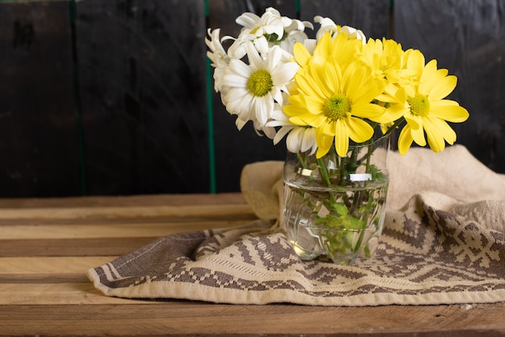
Prompt: Where along the depth axis is the yellow flower at pixel (334, 94), counting from the camera, in cm?
Response: roughly 68.2 cm

Prompt: need width of the glass vase at pixel (335, 201)
I need it in cm.
Response: roughly 8.8 cm

Prompt: The yellow petal at pixel (448, 111): how wide, in cm?
Response: roughly 1.5 cm

Prompt: What's the real length of the flower bouquet at pixel (331, 120), longest dimension, in cm?
Response: roughly 18.3 cm

Prompt: How much is the width of the yellow flower at pixel (334, 94), in cm?
Response: roughly 7.4 cm

Prompt: Please check if the white flower at pixel (256, 84)'s width goes beyond 11 cm.
Response: no

